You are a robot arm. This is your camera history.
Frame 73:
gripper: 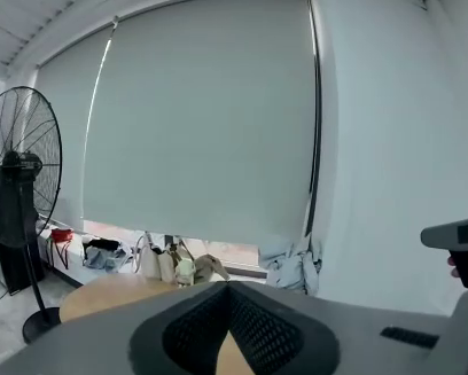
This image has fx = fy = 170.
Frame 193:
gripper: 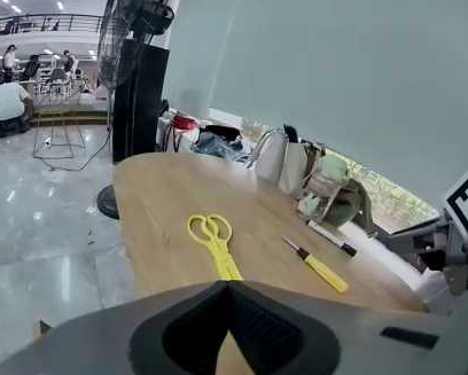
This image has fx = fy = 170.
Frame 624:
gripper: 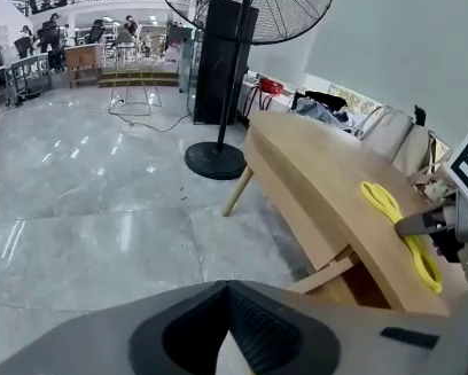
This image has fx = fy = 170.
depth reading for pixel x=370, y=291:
23.0 cm
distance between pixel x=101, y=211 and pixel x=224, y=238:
55.3 cm
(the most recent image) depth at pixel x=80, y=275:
42.5 cm
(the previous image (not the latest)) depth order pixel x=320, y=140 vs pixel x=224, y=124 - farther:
Pixel x=224, y=124
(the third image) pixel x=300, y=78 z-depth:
117.3 cm
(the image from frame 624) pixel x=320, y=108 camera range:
85.0 cm
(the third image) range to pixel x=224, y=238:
68.6 cm
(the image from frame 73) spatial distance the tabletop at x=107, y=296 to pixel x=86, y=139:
127.0 cm
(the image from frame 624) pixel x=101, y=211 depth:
64.0 cm
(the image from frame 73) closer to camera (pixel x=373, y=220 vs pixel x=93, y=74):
Pixel x=373, y=220
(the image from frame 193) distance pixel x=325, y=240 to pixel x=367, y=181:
52.5 cm
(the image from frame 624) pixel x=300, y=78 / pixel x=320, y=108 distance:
51.9 cm
